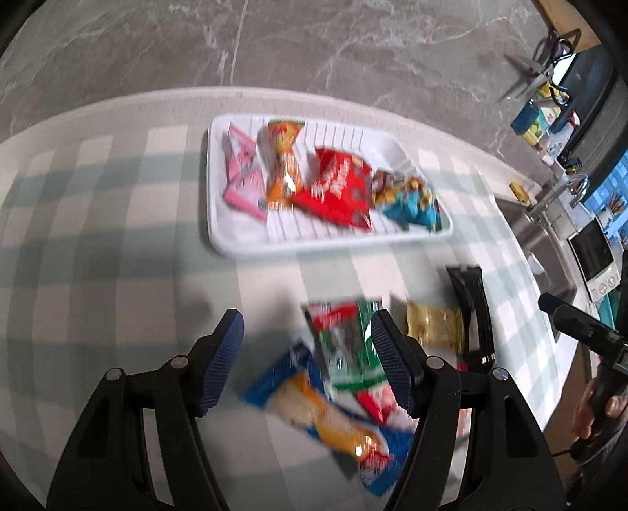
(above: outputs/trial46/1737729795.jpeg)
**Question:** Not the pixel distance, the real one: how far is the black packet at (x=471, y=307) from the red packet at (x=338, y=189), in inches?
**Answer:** 8.1

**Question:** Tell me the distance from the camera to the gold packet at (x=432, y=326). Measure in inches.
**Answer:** 8.3

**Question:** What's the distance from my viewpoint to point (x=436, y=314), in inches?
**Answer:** 8.7

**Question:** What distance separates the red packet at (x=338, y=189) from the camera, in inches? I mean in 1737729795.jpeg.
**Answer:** 9.6

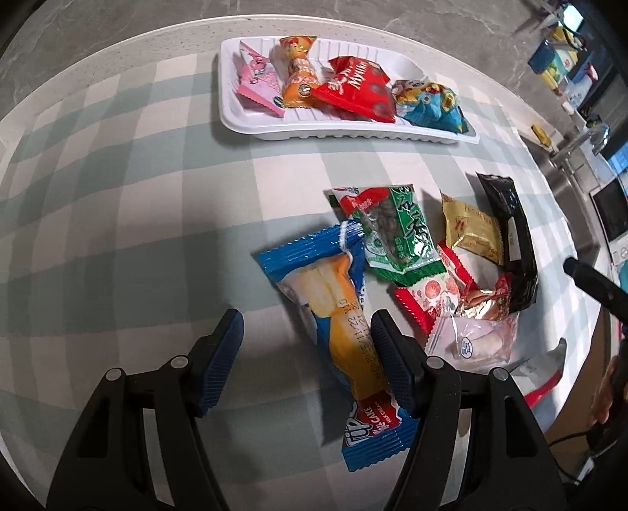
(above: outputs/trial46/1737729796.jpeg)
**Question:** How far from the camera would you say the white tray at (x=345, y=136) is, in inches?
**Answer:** 7.9

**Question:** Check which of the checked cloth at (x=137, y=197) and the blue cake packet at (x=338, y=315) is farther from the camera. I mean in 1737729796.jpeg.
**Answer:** checked cloth

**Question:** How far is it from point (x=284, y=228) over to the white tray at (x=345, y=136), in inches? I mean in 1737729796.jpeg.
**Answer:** 4.4

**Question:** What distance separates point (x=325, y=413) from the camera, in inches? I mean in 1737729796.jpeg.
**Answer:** 4.9

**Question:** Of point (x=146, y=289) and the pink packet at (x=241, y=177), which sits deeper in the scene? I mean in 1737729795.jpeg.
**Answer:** pink packet at (x=241, y=177)

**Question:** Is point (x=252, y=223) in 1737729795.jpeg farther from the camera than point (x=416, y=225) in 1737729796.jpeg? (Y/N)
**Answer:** Y

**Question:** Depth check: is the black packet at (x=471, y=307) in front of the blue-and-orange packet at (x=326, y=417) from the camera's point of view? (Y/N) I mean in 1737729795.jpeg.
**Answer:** N

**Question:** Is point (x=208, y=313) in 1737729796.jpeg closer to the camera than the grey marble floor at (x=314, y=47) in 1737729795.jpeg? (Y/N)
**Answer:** Y

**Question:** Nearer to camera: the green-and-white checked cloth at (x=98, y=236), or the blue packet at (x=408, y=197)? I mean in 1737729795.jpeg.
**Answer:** green-and-white checked cloth

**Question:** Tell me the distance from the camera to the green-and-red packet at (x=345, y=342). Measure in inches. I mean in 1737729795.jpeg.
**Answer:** 7.4

